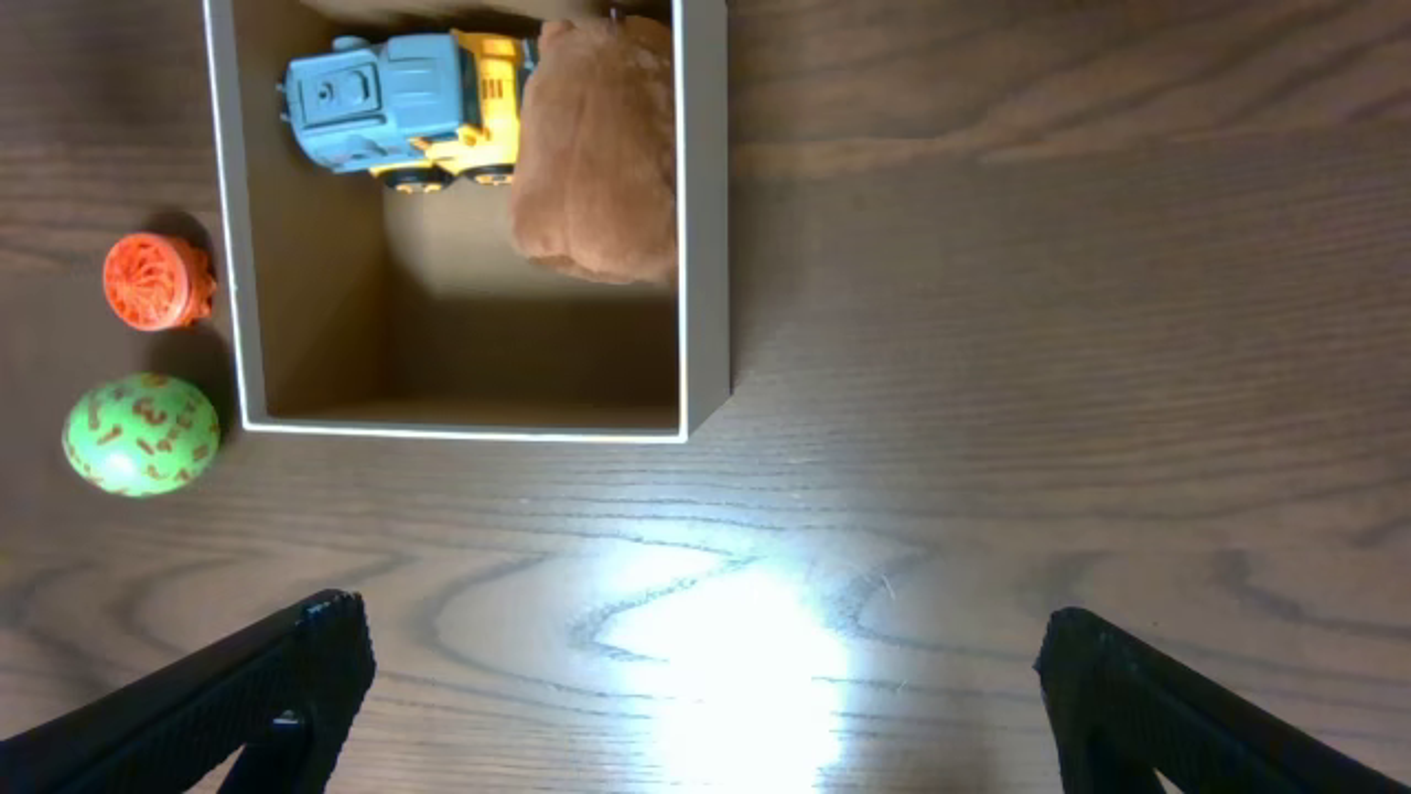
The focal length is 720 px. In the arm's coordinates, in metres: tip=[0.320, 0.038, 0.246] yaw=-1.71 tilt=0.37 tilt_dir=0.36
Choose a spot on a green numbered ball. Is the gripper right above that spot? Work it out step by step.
Green numbered ball: at (144, 426)
Going straight down, the gripper lands at: (798, 409)
Error right in the picture ≈ -0.332 m
Error up in the picture ≈ -0.014 m
Picture right, in the arm's axes = (cos(yaw), sin(yaw)) = (cos(-1.71), sin(-1.71)) = (-0.139, -0.990)
Picture up, in the arm's axes = (-sin(yaw), cos(yaw)) = (0.990, -0.139)
Move = error right × picture right + error up × picture up = -0.332 × (-0.139, -0.990) + (-0.014) × (0.990, -0.139) = (0.032, 0.331) m
New position = tip + move = (0.320, 0.038) + (0.032, 0.331) = (0.352, 0.369) m
Distance to move = √(0.032² + 0.331²) = 0.333 m
Lined up (within 0.02 m)? 0.333 ≥ 0.02, so no
